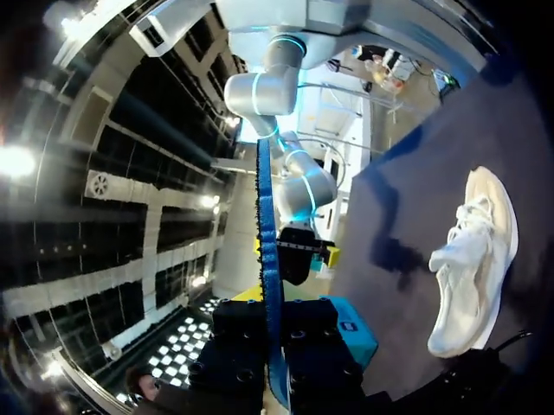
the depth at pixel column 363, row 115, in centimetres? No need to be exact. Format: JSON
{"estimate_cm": 244}

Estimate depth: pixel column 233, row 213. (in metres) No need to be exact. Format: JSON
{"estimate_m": 7.45}

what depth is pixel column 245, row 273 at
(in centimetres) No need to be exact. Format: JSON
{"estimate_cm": 735}

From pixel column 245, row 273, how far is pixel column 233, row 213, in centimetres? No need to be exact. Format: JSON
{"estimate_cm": 260}

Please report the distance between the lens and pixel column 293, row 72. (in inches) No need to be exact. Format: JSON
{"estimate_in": 15}

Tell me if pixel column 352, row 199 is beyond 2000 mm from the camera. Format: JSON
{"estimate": false}

